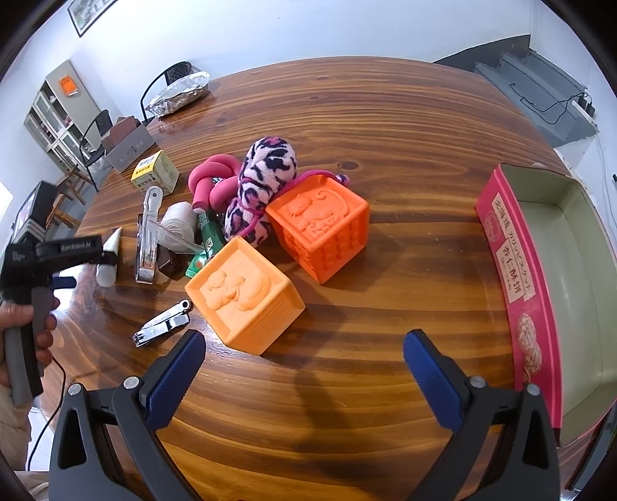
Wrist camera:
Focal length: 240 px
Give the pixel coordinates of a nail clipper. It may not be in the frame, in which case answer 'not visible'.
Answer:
(162, 324)
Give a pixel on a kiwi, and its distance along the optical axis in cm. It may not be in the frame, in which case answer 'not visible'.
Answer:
not visible
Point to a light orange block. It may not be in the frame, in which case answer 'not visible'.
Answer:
(243, 295)
